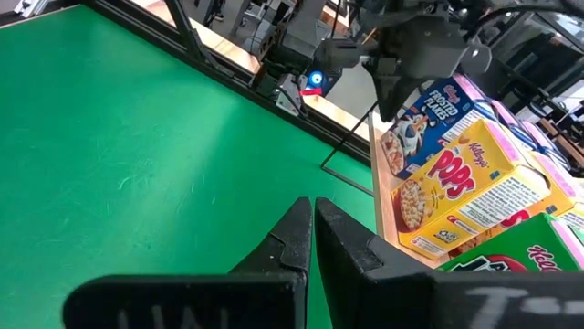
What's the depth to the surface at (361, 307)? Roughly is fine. approximately 6 centimeters
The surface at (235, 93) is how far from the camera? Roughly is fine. approximately 59 centimeters
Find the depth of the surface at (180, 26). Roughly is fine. approximately 53 centimeters
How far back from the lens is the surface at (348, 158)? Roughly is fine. approximately 64 centimeters
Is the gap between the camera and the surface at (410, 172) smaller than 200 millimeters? no
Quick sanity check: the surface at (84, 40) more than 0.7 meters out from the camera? no
